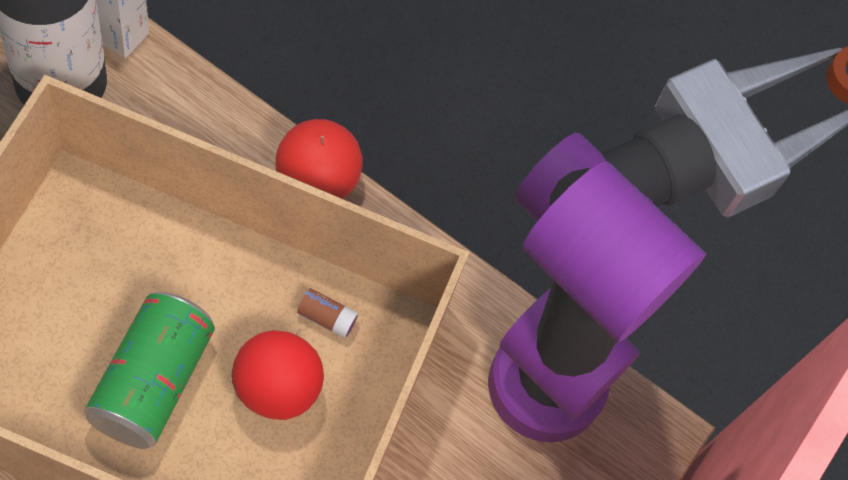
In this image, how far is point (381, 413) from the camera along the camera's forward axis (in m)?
1.169

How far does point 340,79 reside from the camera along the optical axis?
7.805 ft

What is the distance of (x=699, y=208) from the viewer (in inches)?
93.08

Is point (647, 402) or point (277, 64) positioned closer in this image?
point (647, 402)

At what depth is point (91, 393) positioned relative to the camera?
1.141 metres

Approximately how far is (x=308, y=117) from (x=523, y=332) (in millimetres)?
1311

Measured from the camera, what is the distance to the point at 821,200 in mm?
2407

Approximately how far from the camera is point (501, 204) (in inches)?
91.01

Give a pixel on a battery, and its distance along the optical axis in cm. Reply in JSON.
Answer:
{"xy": [327, 313], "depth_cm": 117.7}

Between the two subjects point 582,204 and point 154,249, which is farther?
point 154,249

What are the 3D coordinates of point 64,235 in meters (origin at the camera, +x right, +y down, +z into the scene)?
(-0.330, -0.004, 1.202)

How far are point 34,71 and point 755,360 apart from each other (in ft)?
4.760

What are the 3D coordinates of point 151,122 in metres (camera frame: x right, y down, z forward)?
(-0.236, -0.102, 1.132)

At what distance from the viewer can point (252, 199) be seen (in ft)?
3.858

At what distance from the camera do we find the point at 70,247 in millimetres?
1198

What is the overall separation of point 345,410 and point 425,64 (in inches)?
52.83

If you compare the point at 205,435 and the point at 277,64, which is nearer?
the point at 205,435

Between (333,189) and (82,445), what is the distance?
12.45 inches
